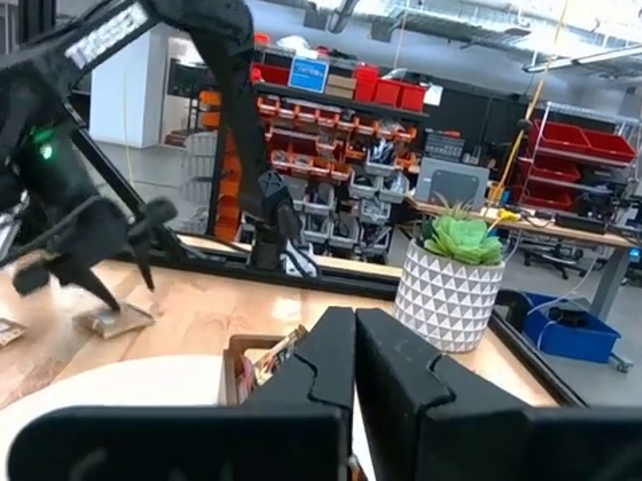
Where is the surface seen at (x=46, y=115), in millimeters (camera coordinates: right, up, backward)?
(-264, 120, -403)

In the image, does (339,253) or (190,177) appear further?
(190,177)

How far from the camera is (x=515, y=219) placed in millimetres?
2364

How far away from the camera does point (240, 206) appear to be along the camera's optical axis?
26.26 inches

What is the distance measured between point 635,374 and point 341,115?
222.7 centimetres

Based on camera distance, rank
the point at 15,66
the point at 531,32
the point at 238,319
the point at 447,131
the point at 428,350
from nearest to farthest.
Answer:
the point at 428,350
the point at 15,66
the point at 238,319
the point at 447,131
the point at 531,32

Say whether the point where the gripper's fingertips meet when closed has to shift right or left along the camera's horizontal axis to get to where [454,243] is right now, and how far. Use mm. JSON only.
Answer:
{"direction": "right", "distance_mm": 162}

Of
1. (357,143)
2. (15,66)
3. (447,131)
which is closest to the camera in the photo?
(15,66)

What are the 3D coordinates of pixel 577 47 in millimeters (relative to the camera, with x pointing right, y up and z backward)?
(2676, 2020, -4529)

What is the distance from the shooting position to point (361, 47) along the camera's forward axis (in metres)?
4.705

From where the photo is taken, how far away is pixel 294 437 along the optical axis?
0.114 feet

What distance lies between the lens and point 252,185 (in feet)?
2.093

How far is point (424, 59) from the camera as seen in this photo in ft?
15.499

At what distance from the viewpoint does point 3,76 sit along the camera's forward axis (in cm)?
36.9

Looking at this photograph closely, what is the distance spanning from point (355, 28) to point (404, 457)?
5.170 meters

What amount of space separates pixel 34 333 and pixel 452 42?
510.2cm

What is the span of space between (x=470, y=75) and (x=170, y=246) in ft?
15.856

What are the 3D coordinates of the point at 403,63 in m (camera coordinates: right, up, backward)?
(0.899, 1.941, -4.732)

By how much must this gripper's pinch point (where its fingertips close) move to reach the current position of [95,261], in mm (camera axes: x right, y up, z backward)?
(-247, -3, -340)

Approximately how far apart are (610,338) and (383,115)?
1.852 metres

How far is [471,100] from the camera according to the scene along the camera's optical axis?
391.4 cm

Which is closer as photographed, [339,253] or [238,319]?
[238,319]

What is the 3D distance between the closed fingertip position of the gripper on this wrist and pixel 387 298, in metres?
0.615

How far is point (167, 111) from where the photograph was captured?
4.859m

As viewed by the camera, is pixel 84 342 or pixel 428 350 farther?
pixel 84 342

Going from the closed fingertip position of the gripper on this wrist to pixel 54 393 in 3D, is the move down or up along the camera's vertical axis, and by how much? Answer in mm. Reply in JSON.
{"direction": "down", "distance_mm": 116}

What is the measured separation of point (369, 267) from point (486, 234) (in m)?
0.294
